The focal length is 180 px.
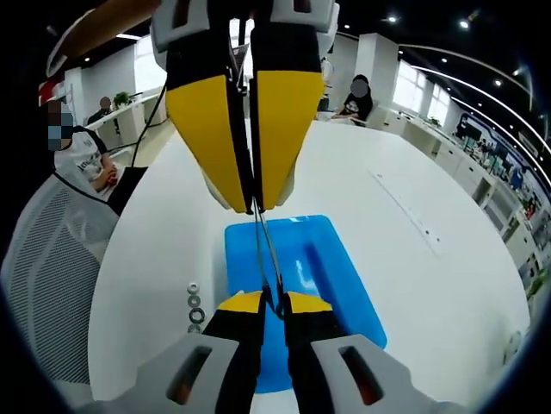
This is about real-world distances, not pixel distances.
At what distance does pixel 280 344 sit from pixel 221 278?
0.103 metres

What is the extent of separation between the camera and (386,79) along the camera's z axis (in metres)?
2.818

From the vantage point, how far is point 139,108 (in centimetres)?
218.9

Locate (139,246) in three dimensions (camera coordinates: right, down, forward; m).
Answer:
(-0.208, 0.054, 0.215)

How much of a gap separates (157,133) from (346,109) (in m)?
3.283

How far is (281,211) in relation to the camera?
0.968ft

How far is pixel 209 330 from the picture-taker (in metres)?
0.061

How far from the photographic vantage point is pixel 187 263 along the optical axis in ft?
0.686

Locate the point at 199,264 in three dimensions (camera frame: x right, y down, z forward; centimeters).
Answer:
(-10.0, 6.8, 21.1)

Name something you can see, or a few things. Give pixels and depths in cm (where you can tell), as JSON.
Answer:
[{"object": "thin metal tweezers", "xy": [266, 249]}, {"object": "blue container", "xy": [306, 285], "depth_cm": 20.1}, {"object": "thin clear strip", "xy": [405, 208]}]

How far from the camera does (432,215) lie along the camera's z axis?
0.325 metres

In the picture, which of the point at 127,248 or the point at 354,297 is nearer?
the point at 354,297

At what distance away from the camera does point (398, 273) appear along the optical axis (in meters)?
0.215

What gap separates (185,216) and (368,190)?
368 millimetres

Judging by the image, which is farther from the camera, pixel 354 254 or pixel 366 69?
pixel 366 69

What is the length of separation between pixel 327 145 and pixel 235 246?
18.19 inches

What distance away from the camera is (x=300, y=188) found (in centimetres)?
34.9

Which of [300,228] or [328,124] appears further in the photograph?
[328,124]
